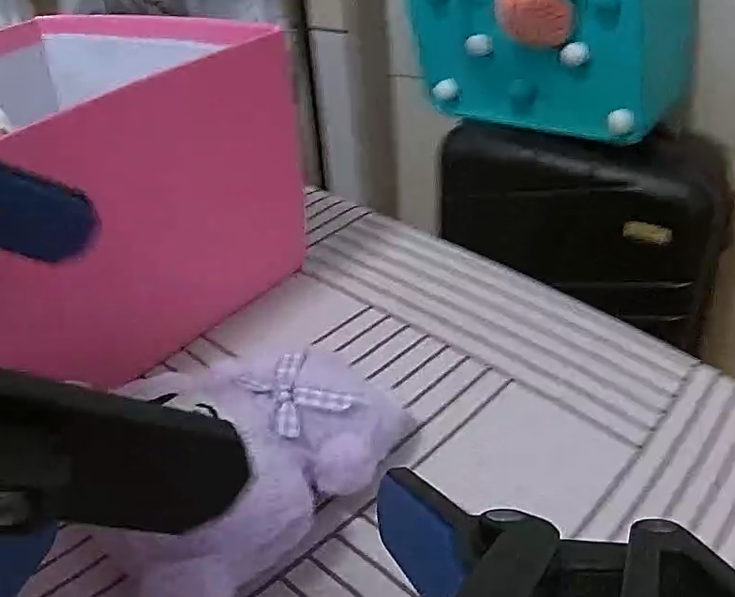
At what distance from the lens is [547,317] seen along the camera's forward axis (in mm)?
285

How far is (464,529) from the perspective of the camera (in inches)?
4.24

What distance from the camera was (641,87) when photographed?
0.685 meters

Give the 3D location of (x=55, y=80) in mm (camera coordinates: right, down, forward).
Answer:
(-183, -136, 380)

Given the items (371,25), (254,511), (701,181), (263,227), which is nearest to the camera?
(254,511)

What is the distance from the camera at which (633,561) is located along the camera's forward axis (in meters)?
0.082

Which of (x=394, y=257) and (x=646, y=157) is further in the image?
(x=646, y=157)

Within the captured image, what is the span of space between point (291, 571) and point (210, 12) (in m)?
1.266

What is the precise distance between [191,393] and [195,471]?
114 millimetres

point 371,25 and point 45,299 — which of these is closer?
point 45,299

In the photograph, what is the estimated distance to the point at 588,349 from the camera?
0.267m

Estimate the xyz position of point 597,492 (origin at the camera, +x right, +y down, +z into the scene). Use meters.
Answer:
(0.075, 0.060, 0.209)

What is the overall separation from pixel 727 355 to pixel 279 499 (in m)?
0.972

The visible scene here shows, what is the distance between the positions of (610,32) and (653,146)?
0.485ft

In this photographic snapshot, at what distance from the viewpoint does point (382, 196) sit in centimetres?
139.5

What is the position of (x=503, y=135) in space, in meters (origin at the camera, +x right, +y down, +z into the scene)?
(0.166, -0.191, 0.806)

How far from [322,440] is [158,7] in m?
1.470

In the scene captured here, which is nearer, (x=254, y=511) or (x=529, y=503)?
(x=254, y=511)

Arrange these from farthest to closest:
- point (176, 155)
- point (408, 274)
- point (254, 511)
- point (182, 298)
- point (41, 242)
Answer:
point (408, 274) → point (182, 298) → point (176, 155) → point (254, 511) → point (41, 242)

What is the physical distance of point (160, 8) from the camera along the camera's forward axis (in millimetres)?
1410

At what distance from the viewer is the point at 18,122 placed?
0.374 metres

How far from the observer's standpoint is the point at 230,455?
0.088 meters

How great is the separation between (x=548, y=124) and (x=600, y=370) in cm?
58.1
